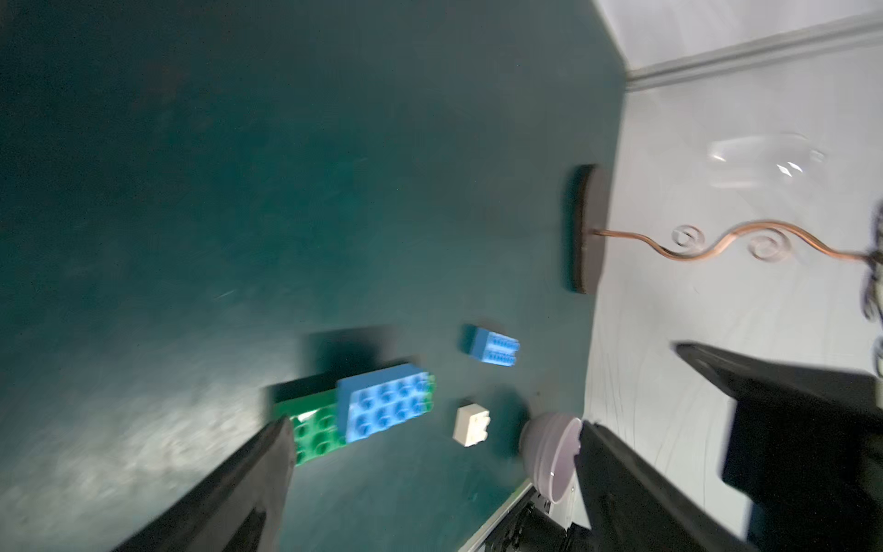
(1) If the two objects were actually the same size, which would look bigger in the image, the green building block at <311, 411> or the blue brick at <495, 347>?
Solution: The green building block
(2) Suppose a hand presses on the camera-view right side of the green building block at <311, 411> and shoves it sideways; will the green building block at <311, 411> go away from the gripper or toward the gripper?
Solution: Away from the gripper
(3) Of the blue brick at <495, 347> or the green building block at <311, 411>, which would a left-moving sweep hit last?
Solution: The green building block
